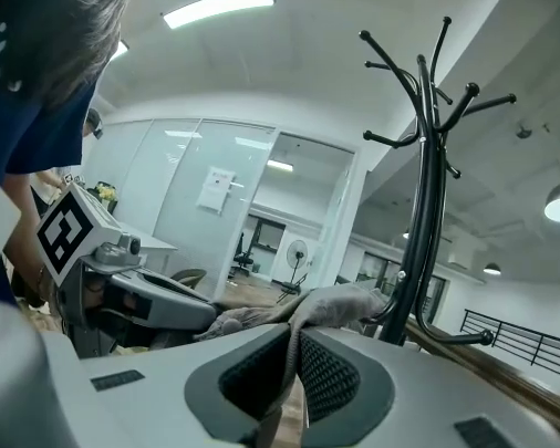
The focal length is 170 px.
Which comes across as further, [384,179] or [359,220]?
[359,220]

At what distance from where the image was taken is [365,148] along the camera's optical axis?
162.2cm

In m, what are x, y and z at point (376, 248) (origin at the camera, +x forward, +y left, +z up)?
(3.986, -2.565, -0.616)

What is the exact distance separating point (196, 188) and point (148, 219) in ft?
2.577

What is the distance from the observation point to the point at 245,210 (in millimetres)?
1725

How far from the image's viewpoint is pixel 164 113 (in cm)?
221.2

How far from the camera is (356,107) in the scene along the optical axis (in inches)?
66.97

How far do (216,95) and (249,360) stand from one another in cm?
293.6

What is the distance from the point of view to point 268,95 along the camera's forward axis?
192.5 cm

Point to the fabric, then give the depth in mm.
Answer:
[320,308], 99 mm

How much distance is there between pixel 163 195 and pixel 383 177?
2.567m

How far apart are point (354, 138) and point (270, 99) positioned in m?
1.171

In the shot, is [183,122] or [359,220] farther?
[359,220]

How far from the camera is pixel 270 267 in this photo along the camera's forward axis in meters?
4.300

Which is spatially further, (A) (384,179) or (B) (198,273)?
(A) (384,179)

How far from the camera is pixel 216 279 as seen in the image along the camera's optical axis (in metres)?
1.645

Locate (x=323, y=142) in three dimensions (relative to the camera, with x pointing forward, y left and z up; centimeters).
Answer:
(171.8, -46.4, 90.4)

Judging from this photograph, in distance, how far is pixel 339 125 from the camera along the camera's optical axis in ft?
5.615
